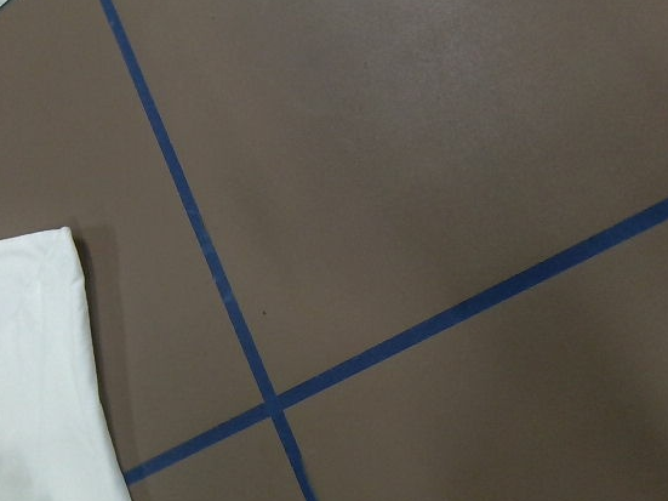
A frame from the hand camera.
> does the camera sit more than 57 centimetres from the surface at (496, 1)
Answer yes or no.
No.
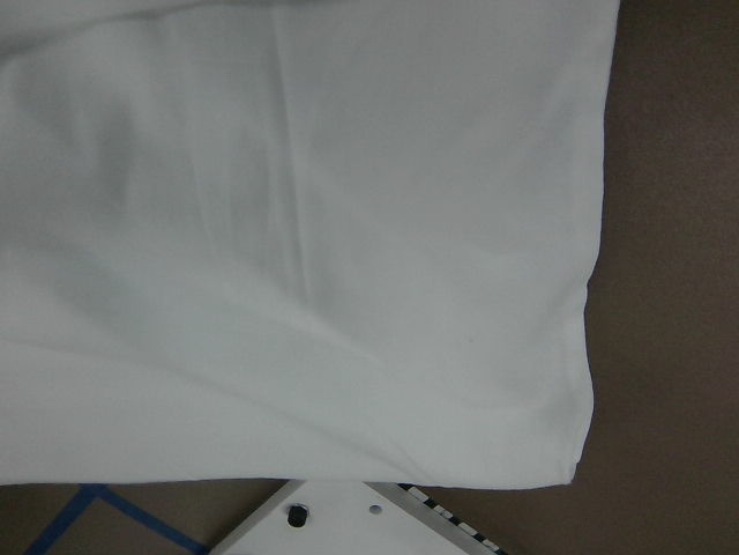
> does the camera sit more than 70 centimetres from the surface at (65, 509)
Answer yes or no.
No.
